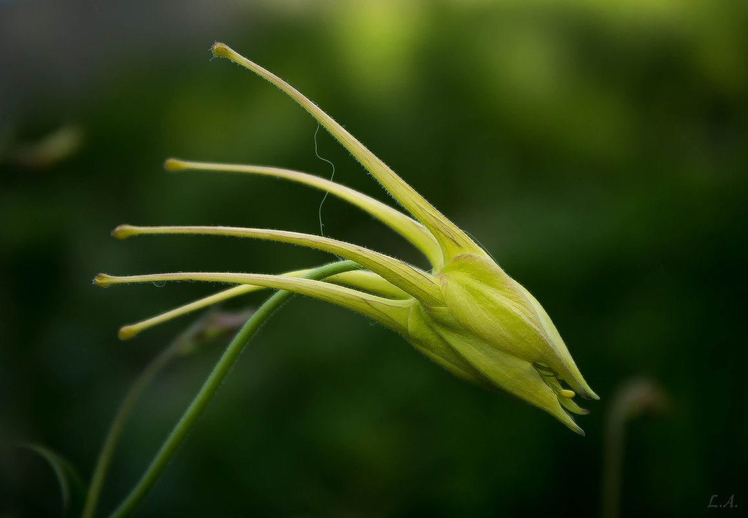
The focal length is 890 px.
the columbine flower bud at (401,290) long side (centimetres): 5.9
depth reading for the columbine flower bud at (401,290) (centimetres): 11.7
